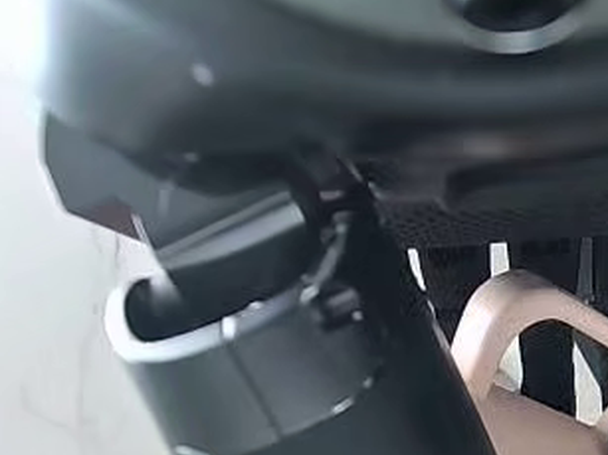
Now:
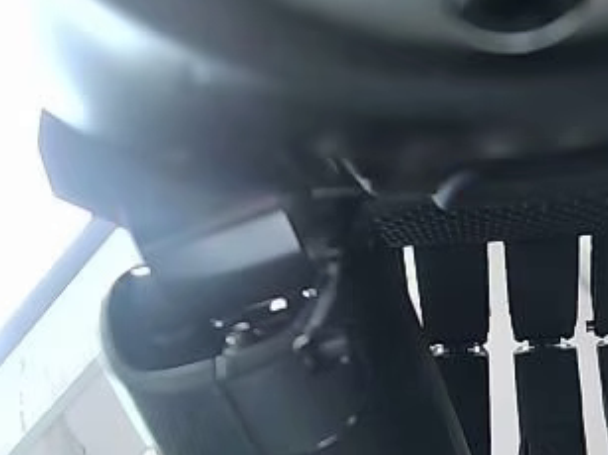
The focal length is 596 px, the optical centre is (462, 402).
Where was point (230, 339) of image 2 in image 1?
moved
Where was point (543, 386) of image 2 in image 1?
moved
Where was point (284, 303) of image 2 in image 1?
moved
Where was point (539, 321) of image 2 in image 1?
moved
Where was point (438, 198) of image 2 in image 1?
on the gripper
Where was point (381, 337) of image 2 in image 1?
on the gripper
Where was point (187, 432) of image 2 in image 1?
on the gripper
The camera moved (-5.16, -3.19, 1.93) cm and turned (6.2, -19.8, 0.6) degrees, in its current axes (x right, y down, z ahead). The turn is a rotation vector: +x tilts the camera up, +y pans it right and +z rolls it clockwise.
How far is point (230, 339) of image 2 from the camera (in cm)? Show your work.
Same point in image 1: it moved, so can't triangulate
Depth by eye: about 6.0 cm
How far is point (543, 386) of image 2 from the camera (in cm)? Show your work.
Same point in image 1: it moved, so can't triangulate
Depth by eye: about 15.1 cm
